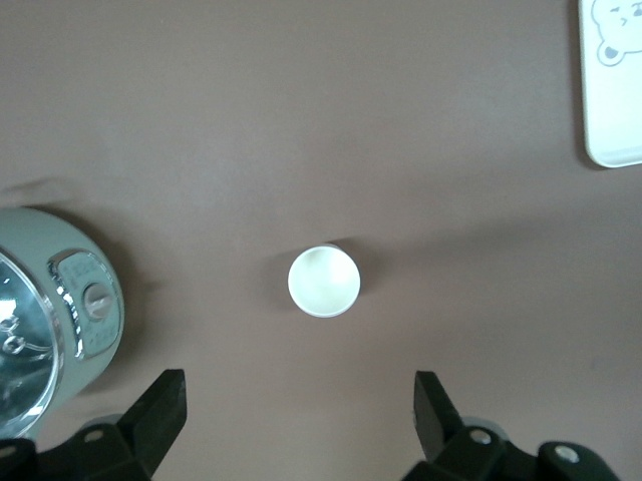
[request] The spot at x=87, y=399: less than 0.21 m from camera? True or false?
[reply] False.
[request] What's the depth to the spot at x=600, y=104 in meters? Digits only.
[reply] 0.454
[request] How far apart are the spot at x=578, y=71 and the spot at x=602, y=83 in real space, point to point in meters? Digits only.
[reply] 0.031
[request] Find the depth of the spot at x=602, y=83. Report lengths in meters. Digits only.
[reply] 0.451
[request] Work out how far the spot at x=600, y=104 is from the spot at x=582, y=305. Report lengths in meters. Digits only.
[reply] 0.247
[request] How much distance lies between the spot at x=319, y=403 and the spot at x=87, y=399, point to point in meters? Digits only.
[reply] 0.321
[request] Estimate depth: the spot at x=319, y=403. Report lengths in meters. Digits only.
[reply] 0.528
